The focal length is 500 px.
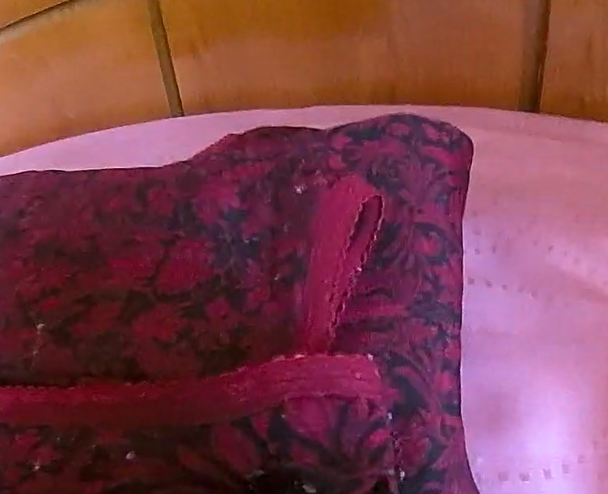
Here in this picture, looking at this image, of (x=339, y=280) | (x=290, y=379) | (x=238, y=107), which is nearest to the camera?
(x=290, y=379)

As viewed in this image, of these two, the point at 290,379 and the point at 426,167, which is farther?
the point at 426,167

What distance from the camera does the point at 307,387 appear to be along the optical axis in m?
0.12

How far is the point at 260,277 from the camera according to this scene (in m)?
0.19

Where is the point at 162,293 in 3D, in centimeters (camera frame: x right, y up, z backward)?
(-5.7, -1.7, -19.9)

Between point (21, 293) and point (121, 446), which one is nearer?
point (121, 446)

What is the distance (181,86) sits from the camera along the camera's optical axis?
500 millimetres

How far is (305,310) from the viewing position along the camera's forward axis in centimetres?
16.4

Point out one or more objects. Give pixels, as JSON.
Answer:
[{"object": "garment", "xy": [91, 318]}]

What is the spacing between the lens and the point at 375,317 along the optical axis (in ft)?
0.52

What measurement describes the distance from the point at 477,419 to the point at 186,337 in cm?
11.2

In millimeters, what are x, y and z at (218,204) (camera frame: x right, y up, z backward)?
(-40, 21, -237)

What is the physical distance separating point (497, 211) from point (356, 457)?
210mm

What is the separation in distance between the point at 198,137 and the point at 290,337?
1.053 ft

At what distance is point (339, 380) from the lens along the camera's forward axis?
0.12 meters

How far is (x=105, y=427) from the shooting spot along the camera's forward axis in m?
0.14

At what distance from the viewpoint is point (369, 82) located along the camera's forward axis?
1.526ft

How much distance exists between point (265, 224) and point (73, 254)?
9.7cm
